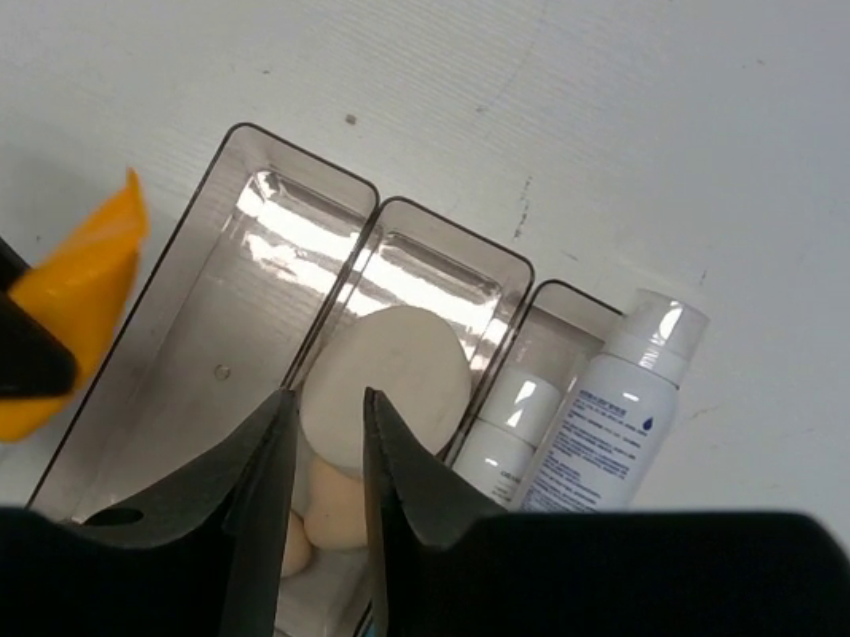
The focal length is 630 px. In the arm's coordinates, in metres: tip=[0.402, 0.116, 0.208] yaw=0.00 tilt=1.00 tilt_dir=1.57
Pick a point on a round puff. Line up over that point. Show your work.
Round puff: at (387, 376)
Going straight down, the gripper lands at: (343, 407)
Gap right in the image: about 0.021 m
Gap up in the image: about 0.015 m
Image right, in the arm's axes = (cos(yaw), sin(yaw)) = (cos(0.00), sin(0.00)) = (1.000, 0.000)
Image up, in the arm's axes = (-sin(yaw), cos(yaw)) = (0.000, 1.000)
Move = gap right * image right + gap up * image up = 0.021 * (1.000, 0.000) + 0.015 * (0.000, 1.000) = (0.021, 0.015) m
Goal = tip + move = (0.402, 0.116) + (0.021, 0.015) = (0.423, 0.131) m
Length of the move = sqrt(0.021^2 + 0.015^2) = 0.026 m
Lined up before moving (within 0.02 m)? 0.026 >= 0.02, so no
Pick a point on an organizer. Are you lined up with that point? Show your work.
Organizer: at (188, 343)
Going straight down, the gripper lands at: (343, 407)
Gap right in the image: about -0.086 m
Gap up in the image: about 0.035 m
Image right, in the arm's axes = (cos(yaw), sin(yaw)) = (cos(0.00), sin(0.00)) = (1.000, 0.000)
Image up, in the arm's axes = (-sin(yaw), cos(yaw)) = (0.000, 1.000)
Move = gap right * image right + gap up * image up = -0.086 * (1.000, 0.000) + 0.035 * (0.000, 1.000) = (-0.086, 0.035) m
Goal = tip + move = (0.402, 0.116) + (-0.086, 0.035) = (0.316, 0.151) m
Length of the move = sqrt((-0.086)^2 + 0.035^2) = 0.093 m
Lined up (within 0.02 m)? 0.093 >= 0.02, so no
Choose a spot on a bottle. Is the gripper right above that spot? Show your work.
Bottle: at (618, 406)
Going straight down, the gripper lands at: (343, 407)
Gap right in the image: about 0.112 m
Gap up in the image: about 0.001 m
Image right, in the arm's axes = (cos(yaw), sin(yaw)) = (cos(0.00), sin(0.00)) = (1.000, 0.000)
Image up, in the arm's axes = (-sin(yaw), cos(yaw)) = (0.000, 1.000)
Move = gap right * image right + gap up * image up = 0.112 * (1.000, 0.000) + 0.001 * (0.000, 1.000) = (0.112, 0.001) m
Goal = tip + move = (0.402, 0.116) + (0.112, 0.001) = (0.514, 0.117) m
Length of the move = sqrt(0.112^2 + 0.001^2) = 0.112 m
Lined up (within 0.02 m)? 0.112 >= 0.02, so no
